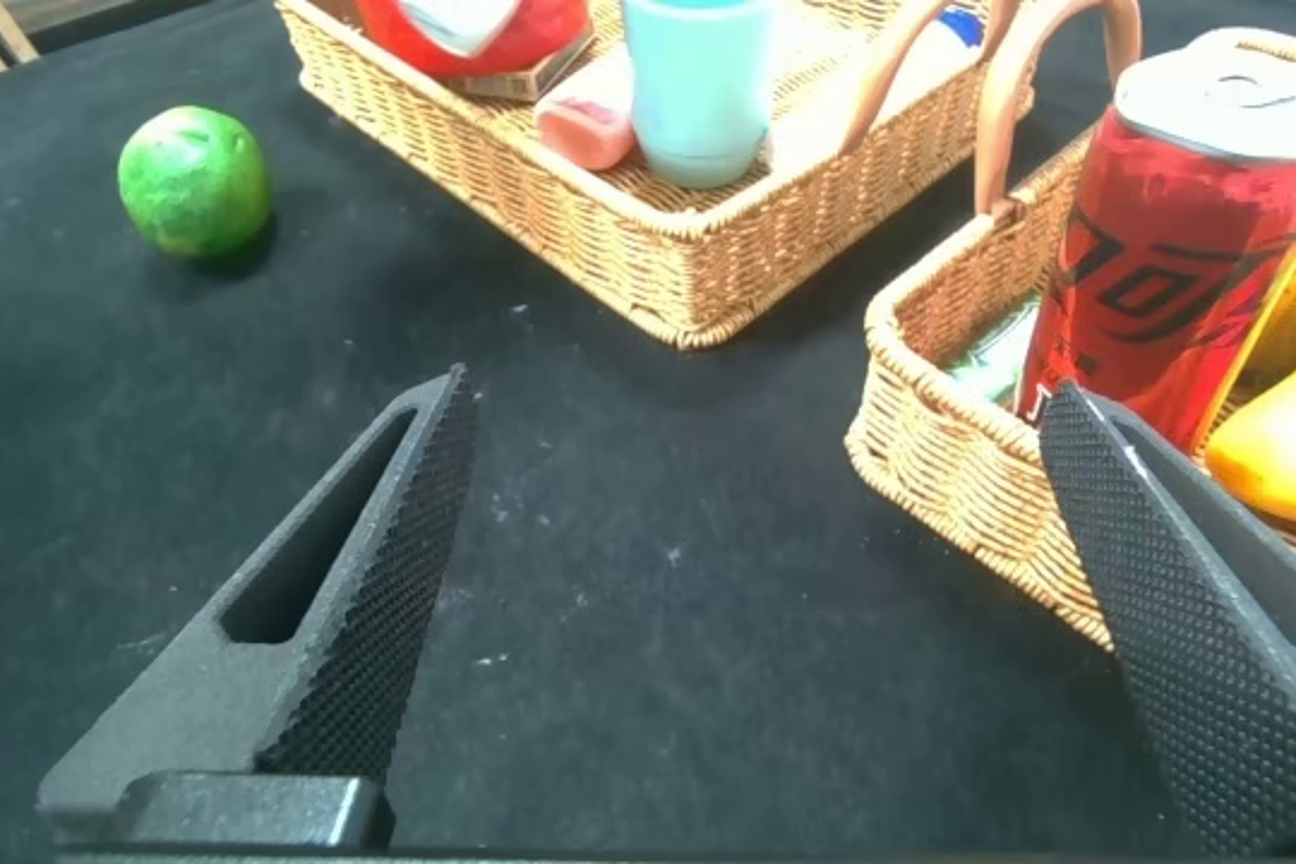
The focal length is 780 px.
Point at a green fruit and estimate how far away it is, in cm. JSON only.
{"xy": [190, 159], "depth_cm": 37.6}
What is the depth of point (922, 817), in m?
0.228
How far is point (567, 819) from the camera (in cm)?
23.2
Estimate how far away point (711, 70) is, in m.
0.361
